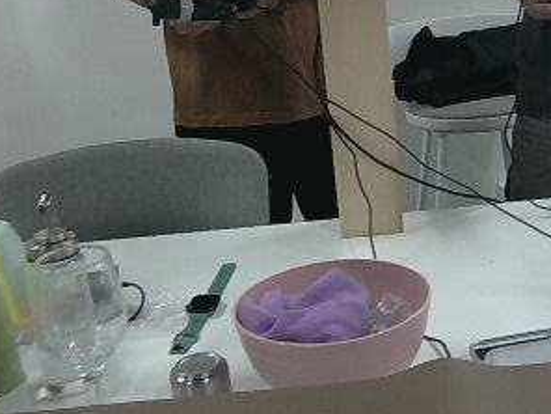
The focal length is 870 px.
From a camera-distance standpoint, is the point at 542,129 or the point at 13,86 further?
the point at 13,86

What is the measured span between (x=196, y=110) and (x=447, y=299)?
75.7cm

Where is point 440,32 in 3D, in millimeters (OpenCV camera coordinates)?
(472, -502, 2444)

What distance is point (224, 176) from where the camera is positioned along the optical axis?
4.576 ft

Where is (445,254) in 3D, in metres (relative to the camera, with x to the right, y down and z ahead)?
(0.233, 0.066, 1.172)

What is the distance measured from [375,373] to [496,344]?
0.164 meters

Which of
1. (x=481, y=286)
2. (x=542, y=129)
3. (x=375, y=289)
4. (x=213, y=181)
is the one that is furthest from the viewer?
(x=542, y=129)

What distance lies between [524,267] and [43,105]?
5.963 ft

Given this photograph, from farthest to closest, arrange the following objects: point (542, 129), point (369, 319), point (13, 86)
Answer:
point (13, 86), point (542, 129), point (369, 319)

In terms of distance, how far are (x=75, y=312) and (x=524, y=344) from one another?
1.406 feet

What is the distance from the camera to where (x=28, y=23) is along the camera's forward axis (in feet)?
8.241

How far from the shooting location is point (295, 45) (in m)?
1.579

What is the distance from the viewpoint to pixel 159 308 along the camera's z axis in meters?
1.116

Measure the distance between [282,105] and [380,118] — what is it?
0.412 m

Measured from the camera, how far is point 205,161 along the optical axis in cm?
139.6

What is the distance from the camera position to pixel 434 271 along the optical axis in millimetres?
1129

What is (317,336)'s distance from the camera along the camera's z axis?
2.570 ft

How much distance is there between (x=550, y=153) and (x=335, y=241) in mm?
539

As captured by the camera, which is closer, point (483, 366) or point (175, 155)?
point (483, 366)

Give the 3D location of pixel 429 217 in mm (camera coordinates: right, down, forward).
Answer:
(237, 16, 1328)

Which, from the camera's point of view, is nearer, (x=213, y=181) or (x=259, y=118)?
(x=213, y=181)

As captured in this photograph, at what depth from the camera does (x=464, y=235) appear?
1.232 m

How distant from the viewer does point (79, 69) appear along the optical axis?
2548mm
